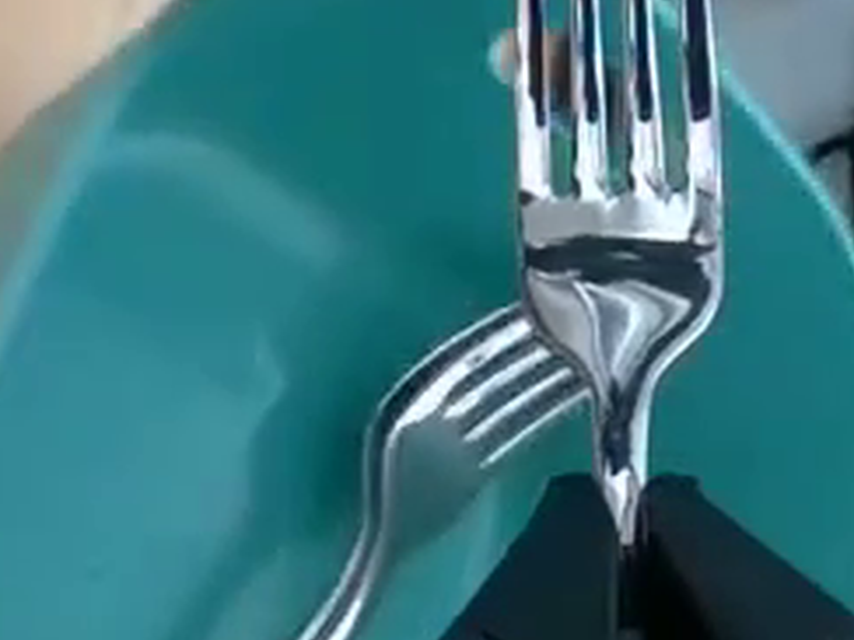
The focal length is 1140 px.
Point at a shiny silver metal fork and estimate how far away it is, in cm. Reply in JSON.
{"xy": [617, 211], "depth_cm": 11.0}
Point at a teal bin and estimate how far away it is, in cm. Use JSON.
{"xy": [236, 239], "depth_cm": 18.5}
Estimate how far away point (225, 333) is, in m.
0.185
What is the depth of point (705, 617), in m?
0.079
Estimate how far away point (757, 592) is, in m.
0.080
